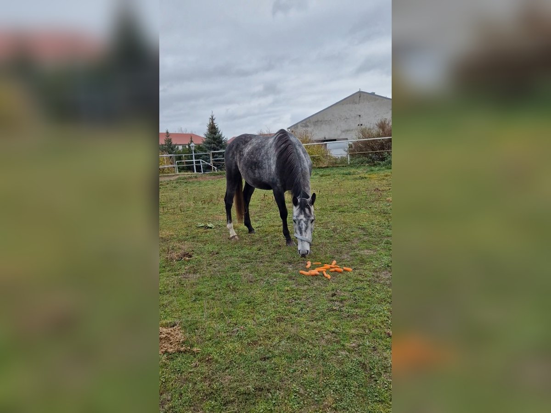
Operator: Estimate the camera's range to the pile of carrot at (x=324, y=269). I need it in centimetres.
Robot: 398.6 centimetres.
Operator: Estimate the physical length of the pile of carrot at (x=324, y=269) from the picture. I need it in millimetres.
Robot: 607 millimetres.
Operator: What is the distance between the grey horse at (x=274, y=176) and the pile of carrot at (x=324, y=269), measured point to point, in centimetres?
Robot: 151.6 centimetres.
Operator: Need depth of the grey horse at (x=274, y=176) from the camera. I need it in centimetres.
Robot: 479.2 centimetres.
